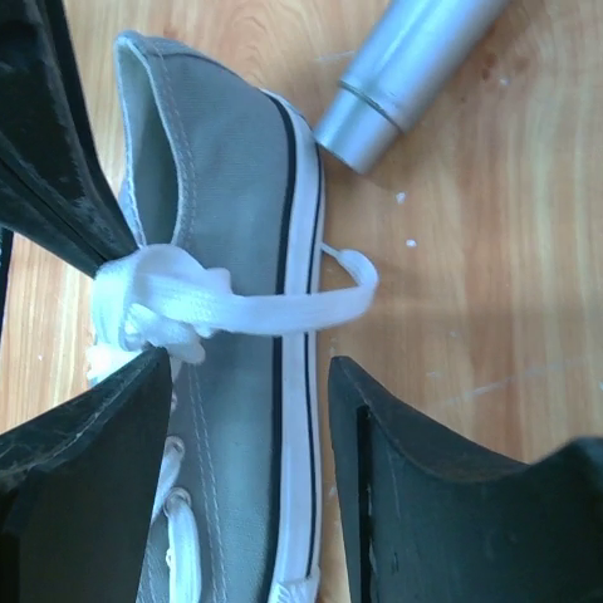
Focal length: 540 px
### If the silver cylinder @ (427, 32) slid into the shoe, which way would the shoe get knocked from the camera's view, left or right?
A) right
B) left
B) left

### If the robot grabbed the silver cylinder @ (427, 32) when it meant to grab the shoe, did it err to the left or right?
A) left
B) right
B) right

